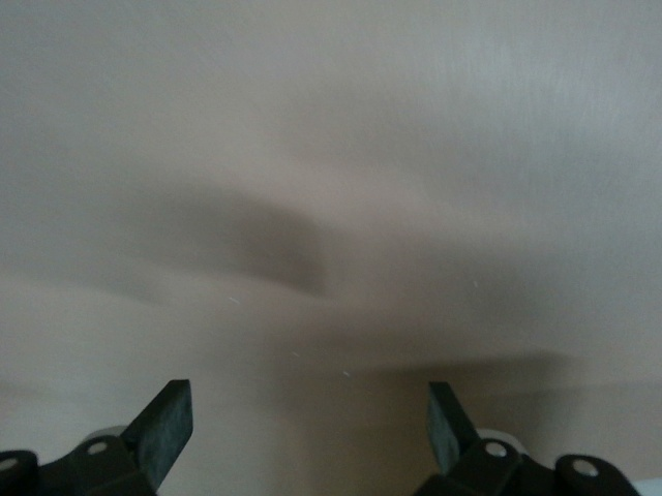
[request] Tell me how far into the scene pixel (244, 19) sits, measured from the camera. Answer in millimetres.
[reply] Roughly 160 millimetres from the viewpoint.
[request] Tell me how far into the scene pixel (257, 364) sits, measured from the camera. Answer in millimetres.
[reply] Roughly 243 millimetres from the viewpoint.
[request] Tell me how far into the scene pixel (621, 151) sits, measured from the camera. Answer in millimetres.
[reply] Roughly 195 millimetres from the viewpoint.
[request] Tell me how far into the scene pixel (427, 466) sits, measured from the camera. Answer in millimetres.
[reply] Roughly 301 millimetres from the viewpoint.
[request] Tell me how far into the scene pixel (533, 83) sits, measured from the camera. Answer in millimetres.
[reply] Roughly 178 millimetres from the viewpoint.
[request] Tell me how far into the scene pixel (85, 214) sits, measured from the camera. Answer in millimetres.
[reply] Roughly 193 millimetres from the viewpoint.
